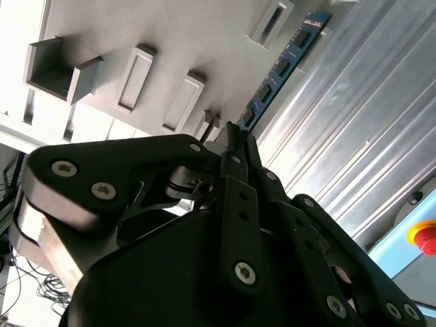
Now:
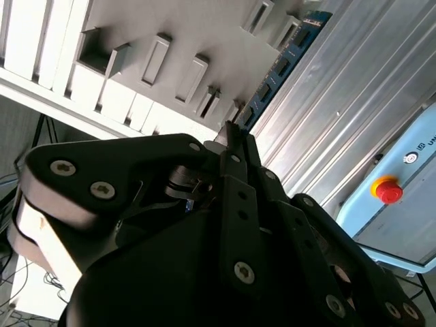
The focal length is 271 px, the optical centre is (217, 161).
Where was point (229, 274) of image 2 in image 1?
on the gripper
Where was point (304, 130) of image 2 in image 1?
[325, 162]
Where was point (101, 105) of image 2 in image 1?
[72, 131]
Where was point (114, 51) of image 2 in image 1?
[75, 69]
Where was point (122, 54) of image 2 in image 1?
[92, 71]
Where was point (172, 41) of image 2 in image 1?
[157, 55]
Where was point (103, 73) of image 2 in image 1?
[64, 99]
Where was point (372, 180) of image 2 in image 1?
[411, 225]
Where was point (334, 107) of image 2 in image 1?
[364, 136]
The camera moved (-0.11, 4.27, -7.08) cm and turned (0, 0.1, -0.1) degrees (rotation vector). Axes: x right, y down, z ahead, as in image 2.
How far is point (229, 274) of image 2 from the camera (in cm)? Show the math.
Same point in image 1: it moves with the camera, so can't triangulate
Estimated depth: about 6.5 cm
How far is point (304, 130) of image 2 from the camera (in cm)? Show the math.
Same point in image 1: (325, 162)
Lens distortion: small
With the camera's turn undone = (325, 162) rotated by (0, -0.1, 0.1) degrees = (324, 162)
Parallax in y = 162 - 130 = 32 px
Pixels from centre = 162 - 161 = 1 px
Depth = (focal length * move down - pixels from centre * move ahead) / parallax = (271 * 4.27 - 1 * (-7.08)) / 32 = (1157.17 - (-7.08)) / 32 = 1164.25 / 32 = 36.4 cm
